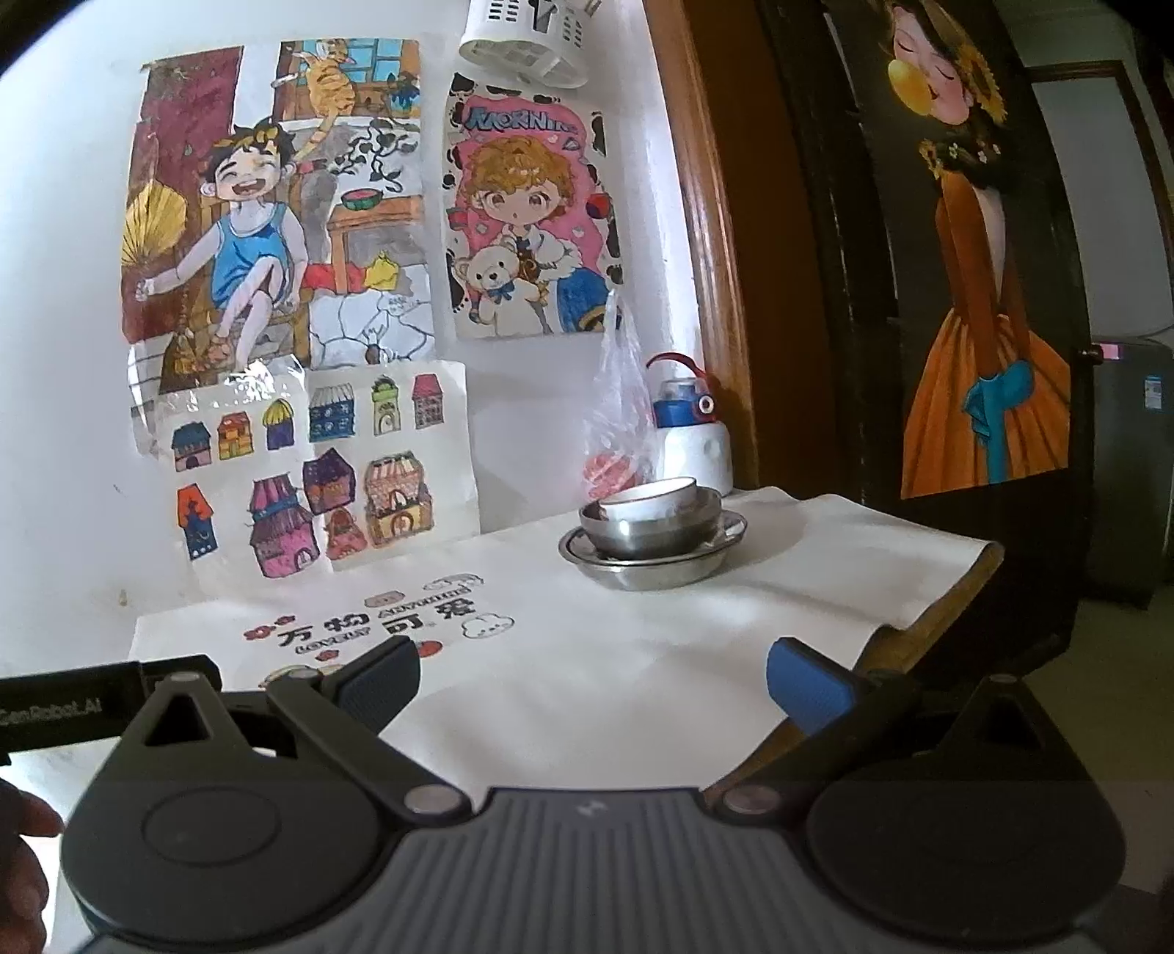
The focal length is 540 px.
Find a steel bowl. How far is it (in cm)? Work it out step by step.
Pixel: (674, 534)
Endpoints: (587, 536), (720, 516)
Size in pixels = √((720 − 587)² + (536 − 516)²) = 134 px
True size ≈ 11.8 cm
Distance = focal length × true size ÷ size in pixels = 540 × 11.8 ÷ 134 = 47.6 cm
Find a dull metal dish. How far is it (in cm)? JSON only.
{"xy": [670, 571], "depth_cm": 43.7}
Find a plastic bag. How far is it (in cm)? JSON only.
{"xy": [621, 428], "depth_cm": 68.5}
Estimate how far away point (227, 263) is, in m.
0.465
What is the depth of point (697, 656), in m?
0.337
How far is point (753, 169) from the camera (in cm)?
68.3
